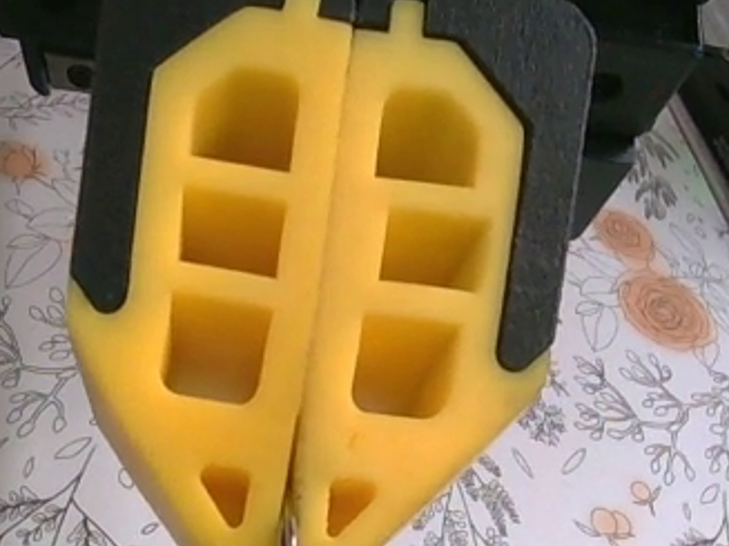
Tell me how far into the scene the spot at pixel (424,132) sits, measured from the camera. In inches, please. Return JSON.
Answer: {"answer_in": 3.8}
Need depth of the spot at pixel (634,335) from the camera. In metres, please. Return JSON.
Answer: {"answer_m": 0.331}
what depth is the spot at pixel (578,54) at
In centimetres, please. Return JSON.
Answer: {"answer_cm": 9.6}
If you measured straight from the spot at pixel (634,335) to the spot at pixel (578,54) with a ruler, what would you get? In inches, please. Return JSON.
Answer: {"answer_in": 9.9}
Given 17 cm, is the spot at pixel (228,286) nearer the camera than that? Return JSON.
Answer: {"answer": true}
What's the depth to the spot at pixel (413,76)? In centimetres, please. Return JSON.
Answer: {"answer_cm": 9.4}
